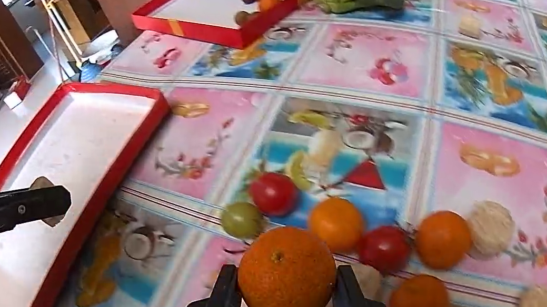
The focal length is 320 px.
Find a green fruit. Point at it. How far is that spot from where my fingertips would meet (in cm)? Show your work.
Where the fingertips would meet: pixel (287, 279), depth: about 12.9 cm
Green fruit: pixel (242, 219), depth: about 21.2 cm
Ahead = object depth - fingertip depth = 21.2 - 12.9 = 8.3 cm
Right of the fingertips: about -2.9 cm
Down from the fingertips: about -1.7 cm
Distance = sqrt(ahead^2 + right^2 + down^2) = sqrt(8.3^2 + (-2.9)^2 + (-1.7)^2) = 9.0 cm
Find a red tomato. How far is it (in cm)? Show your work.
Pixel: (274, 193)
Edges: (258, 176), (290, 211)
Apparent size = sqrt((290 - 258)^2 + (211 - 176)^2) = 47 px
Physical size: about 3.2 cm
Distance from the camera = focal length * physical size / apparent size = 320 * 3.2 / 47 = 21.8 cm
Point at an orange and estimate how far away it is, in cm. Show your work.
Pixel: (286, 274)
Edges: (247, 250), (327, 303)
Apparent size = sqrt((327 - 247)^2 + (303 - 250)^2) = 96 px
Physical size: about 3.3 cm
Distance from the camera = focal length * physical size / apparent size = 320 * 3.3 / 96 = 11.0 cm
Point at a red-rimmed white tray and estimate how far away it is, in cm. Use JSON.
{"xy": [90, 131], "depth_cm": 32.7}
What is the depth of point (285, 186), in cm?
21.4
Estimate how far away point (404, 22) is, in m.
0.347
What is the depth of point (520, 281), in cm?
16.7
